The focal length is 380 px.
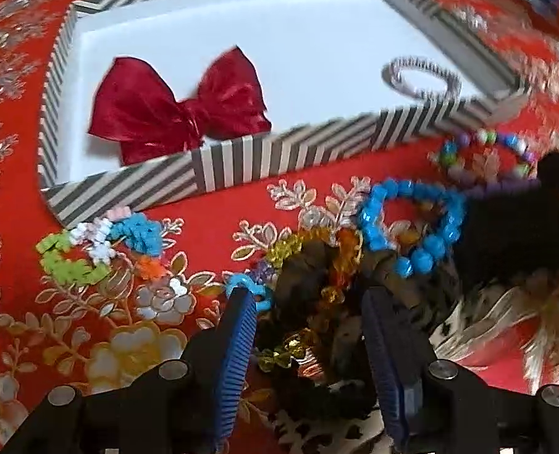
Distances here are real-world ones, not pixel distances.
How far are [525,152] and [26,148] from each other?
35.7cm

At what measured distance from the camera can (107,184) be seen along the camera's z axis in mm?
166

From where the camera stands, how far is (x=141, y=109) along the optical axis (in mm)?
191

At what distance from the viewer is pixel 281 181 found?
212 mm

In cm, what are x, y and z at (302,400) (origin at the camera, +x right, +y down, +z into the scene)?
(0.7, 6.3, 12.8)

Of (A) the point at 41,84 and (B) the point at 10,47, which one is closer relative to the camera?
(A) the point at 41,84

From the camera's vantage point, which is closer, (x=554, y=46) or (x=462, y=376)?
(x=462, y=376)

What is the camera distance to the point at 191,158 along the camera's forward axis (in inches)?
6.80

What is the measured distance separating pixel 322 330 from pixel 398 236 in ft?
0.255

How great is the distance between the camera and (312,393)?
129mm

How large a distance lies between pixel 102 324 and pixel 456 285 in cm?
16.4

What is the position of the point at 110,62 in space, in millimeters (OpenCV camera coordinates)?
(-139, -129, 264)

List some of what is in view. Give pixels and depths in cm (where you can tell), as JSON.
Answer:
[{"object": "silver bracelet", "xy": [419, 93]}, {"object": "red bow", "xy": [181, 107], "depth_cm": 20.2}, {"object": "blue bead bracelet", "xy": [375, 212]}, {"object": "striped tray", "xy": [249, 163], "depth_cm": 19.2}, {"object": "leopard scrunchie", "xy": [341, 441], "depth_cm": 11.7}]

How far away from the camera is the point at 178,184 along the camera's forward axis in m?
0.185

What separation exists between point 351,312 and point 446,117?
14.7 centimetres

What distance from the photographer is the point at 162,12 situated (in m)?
0.302

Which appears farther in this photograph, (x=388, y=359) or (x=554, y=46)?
(x=554, y=46)

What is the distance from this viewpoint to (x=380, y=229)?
194 millimetres
